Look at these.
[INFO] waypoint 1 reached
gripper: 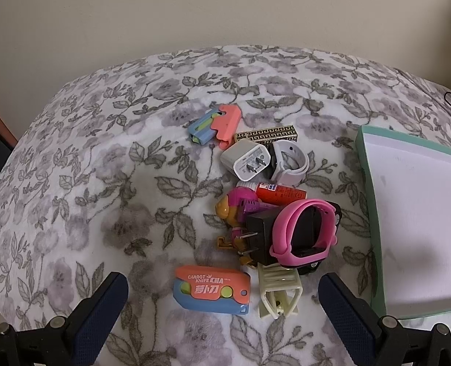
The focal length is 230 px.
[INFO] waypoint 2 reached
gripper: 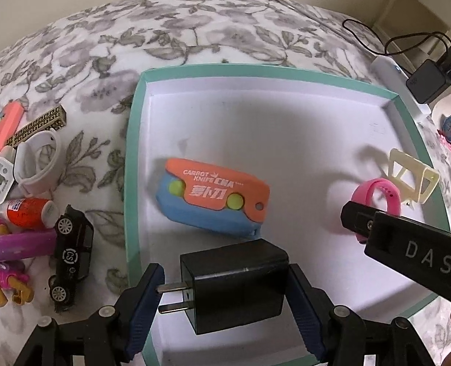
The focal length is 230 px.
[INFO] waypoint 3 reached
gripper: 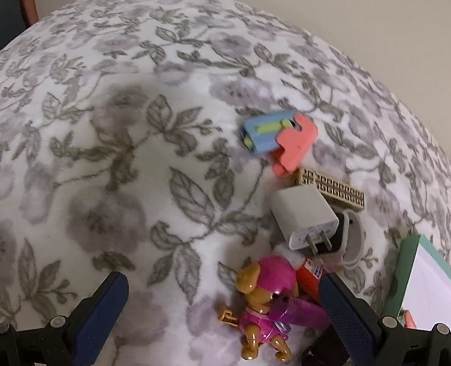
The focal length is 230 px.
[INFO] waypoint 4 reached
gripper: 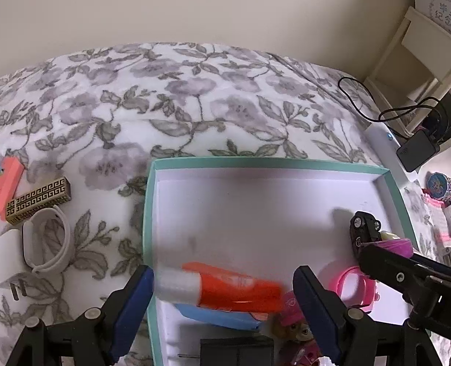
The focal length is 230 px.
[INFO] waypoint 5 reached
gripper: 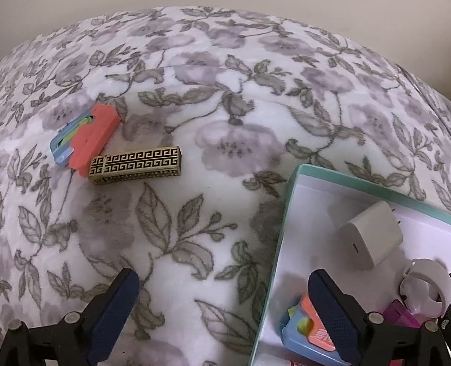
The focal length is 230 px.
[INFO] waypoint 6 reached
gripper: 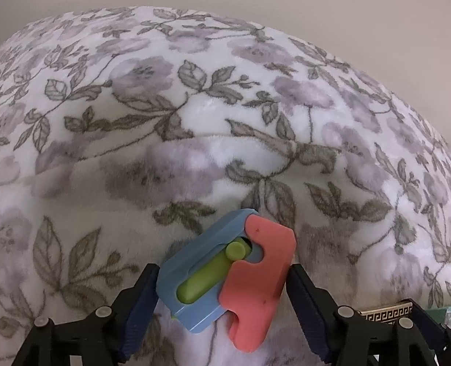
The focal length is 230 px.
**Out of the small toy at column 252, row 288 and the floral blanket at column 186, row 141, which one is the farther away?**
Seen from the camera, of the small toy at column 252, row 288 and the floral blanket at column 186, row 141 the further one is the floral blanket.

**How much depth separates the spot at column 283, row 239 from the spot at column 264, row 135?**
The distance from the camera to the spot at column 264, row 135 minus the distance to the spot at column 283, row 239 comes out to 5.6 centimetres.

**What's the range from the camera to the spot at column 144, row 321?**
The camera is separated from the spot at column 144, row 321 by 8.0 centimetres.

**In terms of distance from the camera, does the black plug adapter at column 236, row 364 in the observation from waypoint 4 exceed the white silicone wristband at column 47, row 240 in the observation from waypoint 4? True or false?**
False

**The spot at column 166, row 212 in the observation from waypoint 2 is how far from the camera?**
Measured from the camera, the spot at column 166, row 212 in the observation from waypoint 2 is 13.6 centimetres away.

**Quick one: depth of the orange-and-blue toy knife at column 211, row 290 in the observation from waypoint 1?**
The z-distance from the camera to the orange-and-blue toy knife at column 211, row 290 in the observation from waypoint 1 is 17.8 centimetres.

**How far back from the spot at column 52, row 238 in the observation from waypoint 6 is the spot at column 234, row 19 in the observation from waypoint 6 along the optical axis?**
How much farther the spot at column 234, row 19 in the observation from waypoint 6 is than the spot at column 52, row 238 in the observation from waypoint 6 from the camera: 15.9 centimetres.

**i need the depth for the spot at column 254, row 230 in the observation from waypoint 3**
From where the picture was taken, the spot at column 254, row 230 in the observation from waypoint 3 is about 18.0 centimetres away.

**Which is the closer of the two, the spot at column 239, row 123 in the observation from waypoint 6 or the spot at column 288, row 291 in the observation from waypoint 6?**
Of the spot at column 239, row 123 in the observation from waypoint 6 and the spot at column 288, row 291 in the observation from waypoint 6, nearest the camera position is the spot at column 288, row 291 in the observation from waypoint 6.

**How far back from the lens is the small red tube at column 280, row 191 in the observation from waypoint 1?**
The distance from the camera to the small red tube at column 280, row 191 in the observation from waypoint 1 is 22.3 centimetres.

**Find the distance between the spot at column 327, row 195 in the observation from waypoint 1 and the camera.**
The distance from the camera to the spot at column 327, row 195 in the observation from waypoint 1 is 23.5 centimetres.

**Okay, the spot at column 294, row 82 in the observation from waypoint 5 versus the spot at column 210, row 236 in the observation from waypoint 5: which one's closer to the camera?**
Looking at the spot at column 294, row 82 in the observation from waypoint 5 and the spot at column 210, row 236 in the observation from waypoint 5, what sits nearer the lens is the spot at column 210, row 236 in the observation from waypoint 5.

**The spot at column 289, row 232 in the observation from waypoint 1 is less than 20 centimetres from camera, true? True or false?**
True

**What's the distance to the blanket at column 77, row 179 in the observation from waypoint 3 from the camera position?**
The camera sees the blanket at column 77, row 179 in the observation from waypoint 3 at a depth of 17.0 centimetres.

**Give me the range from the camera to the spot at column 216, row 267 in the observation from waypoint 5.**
Along the camera's viewing axis, the spot at column 216, row 267 in the observation from waypoint 5 is 15.2 centimetres out.

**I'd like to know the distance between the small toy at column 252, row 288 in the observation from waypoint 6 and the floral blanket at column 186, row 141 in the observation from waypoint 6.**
The distance separating the small toy at column 252, row 288 in the observation from waypoint 6 and the floral blanket at column 186, row 141 in the observation from waypoint 6 is roughly 9.8 centimetres.

